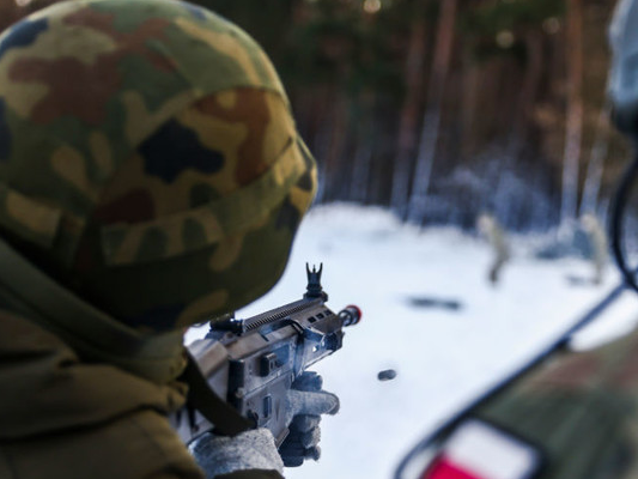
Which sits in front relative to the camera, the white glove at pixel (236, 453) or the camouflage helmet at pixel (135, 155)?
The camouflage helmet is nearer.
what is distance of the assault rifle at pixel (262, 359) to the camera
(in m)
Maybe 1.178 m.
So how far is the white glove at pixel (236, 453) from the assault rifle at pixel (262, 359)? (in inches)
Looks like 5.5 in.
